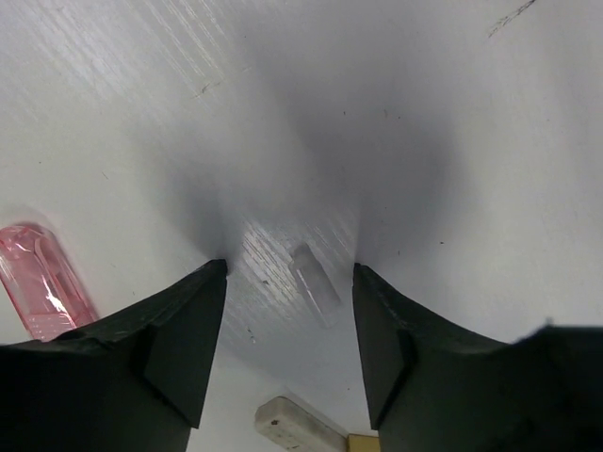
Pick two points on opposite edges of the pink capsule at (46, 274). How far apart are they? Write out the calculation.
Actual size ≈ 2.6 cm
Edges: (9, 295), (69, 263)
Size in the image = sqrt((69 - 9)^2 + (295 - 263)^2) = 68 px
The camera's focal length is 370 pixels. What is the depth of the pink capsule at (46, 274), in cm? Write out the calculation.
Distance from the camera = focal length * actual size / size in the image = 370 * 2.6 / 68 = 14.1 cm
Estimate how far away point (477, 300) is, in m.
0.159
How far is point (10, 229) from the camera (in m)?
0.136
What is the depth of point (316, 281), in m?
0.154
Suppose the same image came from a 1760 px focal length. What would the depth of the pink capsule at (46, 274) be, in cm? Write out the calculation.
Distance from the camera = focal length * actual size / size in the image = 1760 * 2.6 / 68 = 67.3 cm
